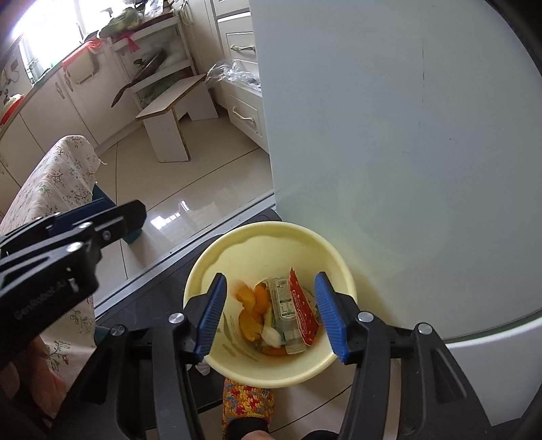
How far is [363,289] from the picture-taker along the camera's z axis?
0.979 ft

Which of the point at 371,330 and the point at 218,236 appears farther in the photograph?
the point at 218,236

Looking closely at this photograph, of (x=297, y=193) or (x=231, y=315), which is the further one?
(x=231, y=315)

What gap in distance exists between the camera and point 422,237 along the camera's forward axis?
0.146m

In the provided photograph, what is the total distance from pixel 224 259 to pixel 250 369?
0.553 feet

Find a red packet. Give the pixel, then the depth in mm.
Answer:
[302, 313], 359 mm

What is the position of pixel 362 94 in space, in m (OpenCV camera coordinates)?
(0.069, -0.100, 0.124)

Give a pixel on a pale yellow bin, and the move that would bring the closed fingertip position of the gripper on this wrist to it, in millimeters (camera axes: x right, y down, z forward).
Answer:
[271,227], offset (-1, -35, 161)

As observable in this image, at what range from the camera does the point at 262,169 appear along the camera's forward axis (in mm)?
708

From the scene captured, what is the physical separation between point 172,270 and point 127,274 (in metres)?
0.184

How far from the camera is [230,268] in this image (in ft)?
1.051

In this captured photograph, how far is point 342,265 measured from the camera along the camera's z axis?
246mm

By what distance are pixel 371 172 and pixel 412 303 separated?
16.4cm

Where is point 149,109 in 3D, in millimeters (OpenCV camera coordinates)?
(-471, -458, 614)

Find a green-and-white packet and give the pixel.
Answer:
[284,305]

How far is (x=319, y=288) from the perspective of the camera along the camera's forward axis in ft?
0.343

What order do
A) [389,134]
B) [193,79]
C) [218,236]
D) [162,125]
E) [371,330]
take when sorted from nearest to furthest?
[371,330] → [389,134] → [218,236] → [162,125] → [193,79]

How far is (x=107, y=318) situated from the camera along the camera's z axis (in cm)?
46.8

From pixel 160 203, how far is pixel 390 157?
745mm

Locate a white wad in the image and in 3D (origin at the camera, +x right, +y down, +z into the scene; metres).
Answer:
(272, 337), at (0.002, 0.218, 0.371)

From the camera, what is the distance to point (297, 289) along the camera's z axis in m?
0.362
